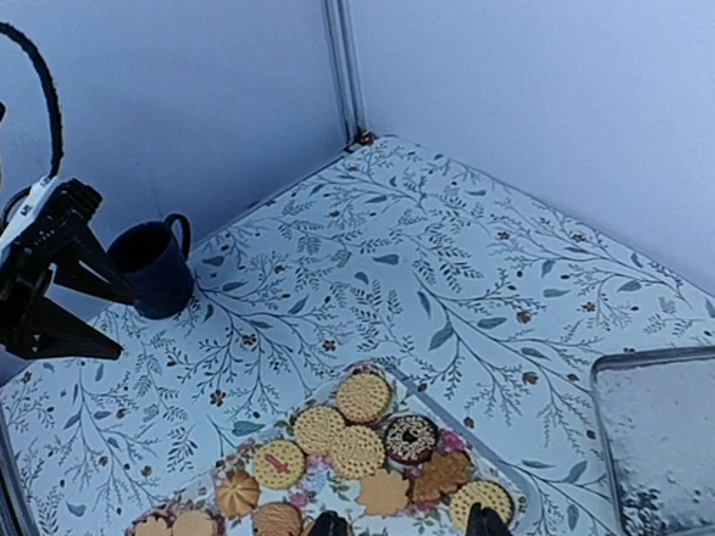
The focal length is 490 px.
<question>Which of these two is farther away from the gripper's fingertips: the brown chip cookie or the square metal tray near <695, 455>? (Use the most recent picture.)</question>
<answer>square metal tray</answer>
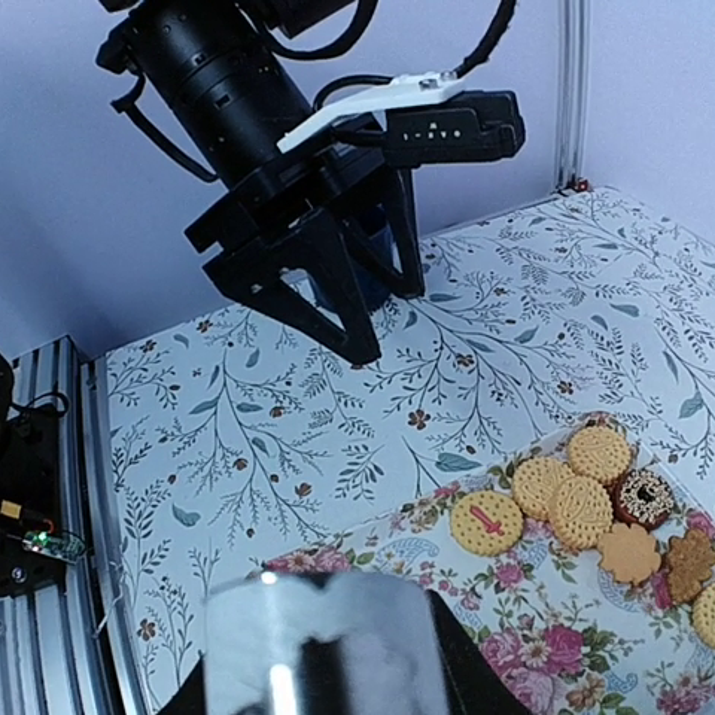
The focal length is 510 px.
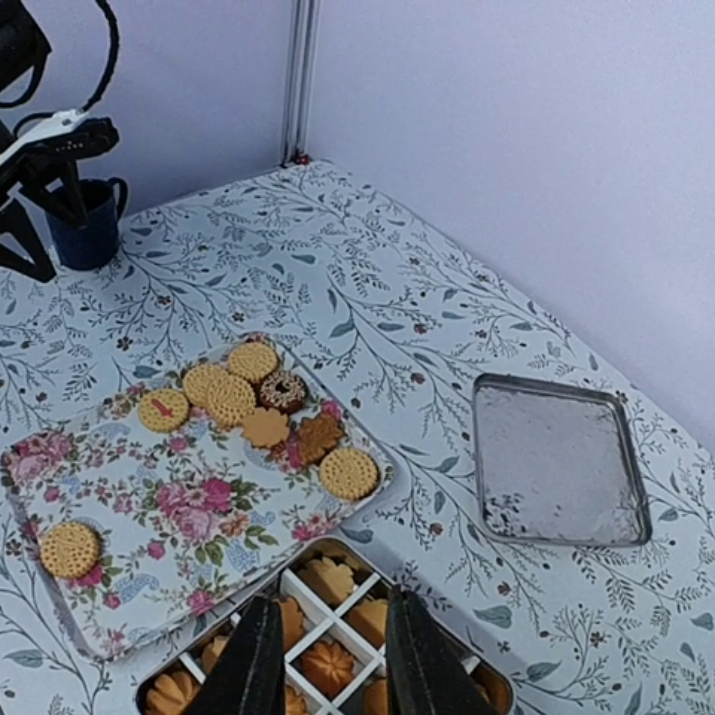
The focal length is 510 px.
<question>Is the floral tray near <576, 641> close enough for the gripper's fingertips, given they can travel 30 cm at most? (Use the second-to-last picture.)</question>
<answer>yes</answer>
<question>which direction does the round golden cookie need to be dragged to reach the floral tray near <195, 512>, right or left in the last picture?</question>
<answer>right</answer>
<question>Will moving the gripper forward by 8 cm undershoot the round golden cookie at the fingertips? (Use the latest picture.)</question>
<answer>yes</answer>
